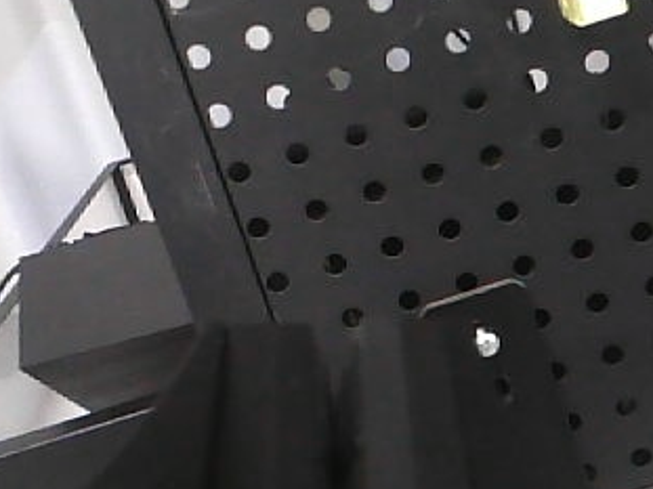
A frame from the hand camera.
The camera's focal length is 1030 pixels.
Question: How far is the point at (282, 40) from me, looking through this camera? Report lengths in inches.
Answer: About 9.9 inches from the camera.

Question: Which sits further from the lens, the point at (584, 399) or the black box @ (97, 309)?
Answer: The black box @ (97, 309).

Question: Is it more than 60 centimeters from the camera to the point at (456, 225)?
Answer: nope

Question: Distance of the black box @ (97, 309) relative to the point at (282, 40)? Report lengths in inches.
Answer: 5.0 inches or so.

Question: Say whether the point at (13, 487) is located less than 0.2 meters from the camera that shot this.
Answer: nope

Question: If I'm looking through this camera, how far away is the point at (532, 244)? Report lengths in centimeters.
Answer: It's 27.5 centimeters away.

